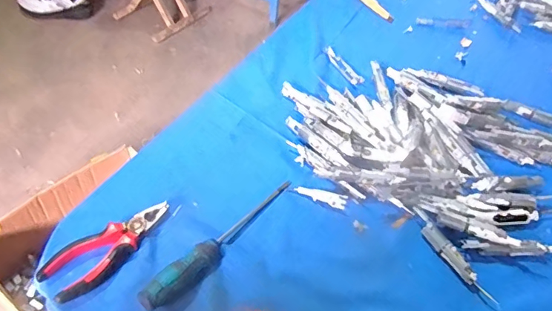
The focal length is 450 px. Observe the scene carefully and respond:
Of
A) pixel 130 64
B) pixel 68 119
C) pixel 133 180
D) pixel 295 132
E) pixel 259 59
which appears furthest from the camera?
pixel 130 64

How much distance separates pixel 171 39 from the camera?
1812 millimetres

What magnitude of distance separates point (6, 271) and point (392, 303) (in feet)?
3.160

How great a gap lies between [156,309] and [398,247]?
12.09 inches

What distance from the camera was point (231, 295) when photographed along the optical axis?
51.8 cm

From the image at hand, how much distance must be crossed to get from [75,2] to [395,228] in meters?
1.695

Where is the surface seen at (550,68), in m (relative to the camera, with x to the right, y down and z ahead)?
(0.520, -0.164, 0.870)

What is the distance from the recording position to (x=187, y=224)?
57.4 cm

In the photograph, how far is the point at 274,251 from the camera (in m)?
0.561

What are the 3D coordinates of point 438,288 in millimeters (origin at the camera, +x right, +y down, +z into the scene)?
(197, 161, 551)

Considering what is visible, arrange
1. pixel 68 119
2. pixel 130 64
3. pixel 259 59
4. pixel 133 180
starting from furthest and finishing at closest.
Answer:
pixel 130 64 → pixel 68 119 → pixel 259 59 → pixel 133 180

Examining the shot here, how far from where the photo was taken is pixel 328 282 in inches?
21.44

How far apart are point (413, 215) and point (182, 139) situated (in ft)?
1.116

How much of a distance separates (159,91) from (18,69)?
0.514 meters

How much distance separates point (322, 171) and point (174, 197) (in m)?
0.202

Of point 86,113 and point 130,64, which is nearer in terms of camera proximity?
point 86,113

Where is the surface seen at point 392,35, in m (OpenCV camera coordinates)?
(0.225, -0.231, 0.886)

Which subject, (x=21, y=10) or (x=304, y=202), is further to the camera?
(x=21, y=10)

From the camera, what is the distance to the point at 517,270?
1.863ft

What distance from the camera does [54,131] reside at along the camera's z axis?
1.474 metres

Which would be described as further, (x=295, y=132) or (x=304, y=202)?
(x=295, y=132)

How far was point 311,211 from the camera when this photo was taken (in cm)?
60.3

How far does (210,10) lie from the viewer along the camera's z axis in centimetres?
198.5
